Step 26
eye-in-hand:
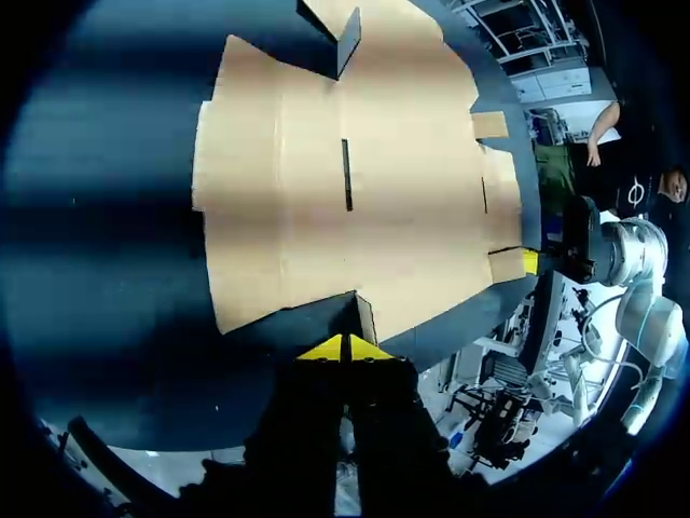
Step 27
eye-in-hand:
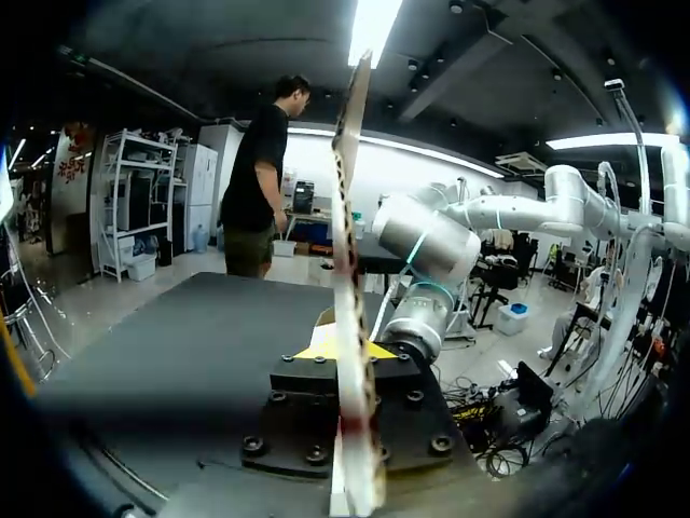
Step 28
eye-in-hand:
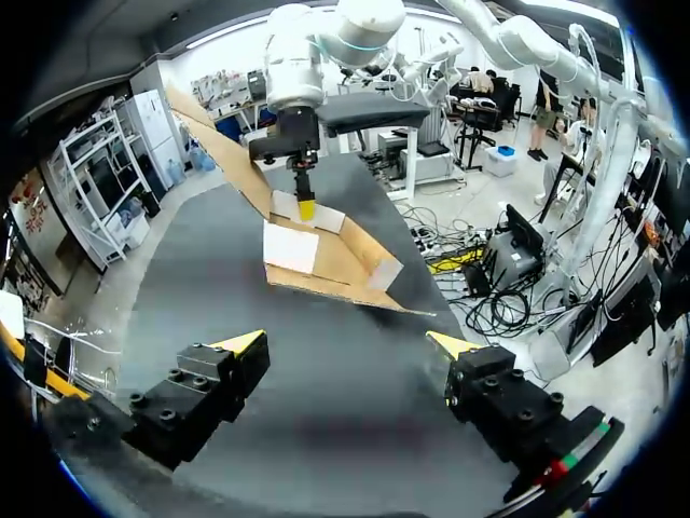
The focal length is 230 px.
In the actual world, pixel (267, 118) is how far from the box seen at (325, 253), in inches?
Around 170.1 in.
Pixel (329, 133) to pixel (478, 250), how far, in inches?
It's about 46.3 in.
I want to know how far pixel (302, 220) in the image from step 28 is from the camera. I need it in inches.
Maybe 14.8 in.
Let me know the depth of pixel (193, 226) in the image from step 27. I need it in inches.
I'd say 131.5 in.
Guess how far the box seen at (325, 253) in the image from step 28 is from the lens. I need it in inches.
Estimated at 12.2 in.
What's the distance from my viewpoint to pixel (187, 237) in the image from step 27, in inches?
Maybe 127.8 in.
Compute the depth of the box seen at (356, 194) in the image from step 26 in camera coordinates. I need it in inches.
It's roughly 5.1 in from the lens.
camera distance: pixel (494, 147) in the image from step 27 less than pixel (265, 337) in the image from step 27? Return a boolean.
False
